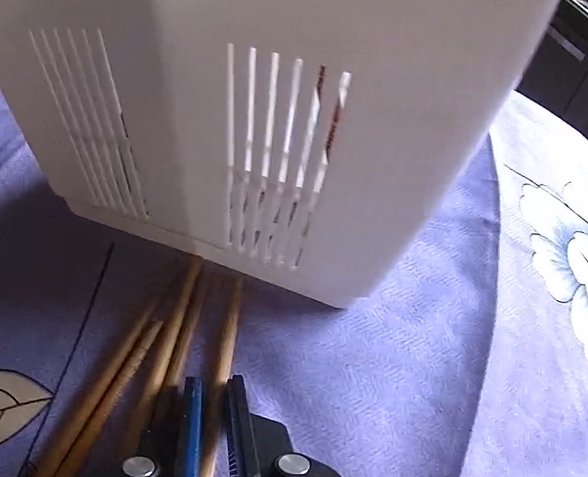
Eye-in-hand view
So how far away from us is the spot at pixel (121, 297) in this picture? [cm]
13.2
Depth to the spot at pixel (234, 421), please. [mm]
90
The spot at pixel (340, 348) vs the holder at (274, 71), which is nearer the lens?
holder at (274, 71)
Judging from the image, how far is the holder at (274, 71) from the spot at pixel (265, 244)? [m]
0.062
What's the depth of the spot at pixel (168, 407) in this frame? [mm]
110
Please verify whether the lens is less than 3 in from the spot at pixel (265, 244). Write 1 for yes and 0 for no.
0
